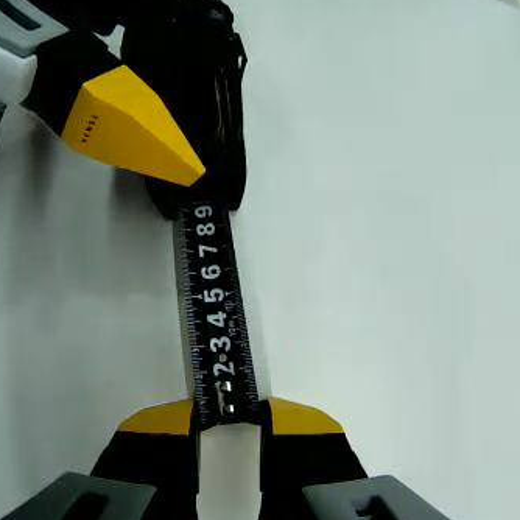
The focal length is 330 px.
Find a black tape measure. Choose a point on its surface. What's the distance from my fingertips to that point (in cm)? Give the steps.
Where the fingertips would meet: at (240, 387), depth ~ 12.5 cm
Black tape measure: at (224, 393), depth ~ 10.8 cm
Ahead = object depth - fingertip depth = 10.8 - 12.5 = -1.7 cm
Right of the fingertips ~ -0.6 cm
Down from the fingertips ~ -0.6 cm
Total distance = sqrt(ahead**2 + right**2 + down**2) = sqrt((-1.7)**2 + (-0.6)**2 + (-0.6)**2) = 1.9 cm
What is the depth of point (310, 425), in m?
0.083
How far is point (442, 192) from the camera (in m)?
0.162
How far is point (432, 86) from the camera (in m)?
0.198
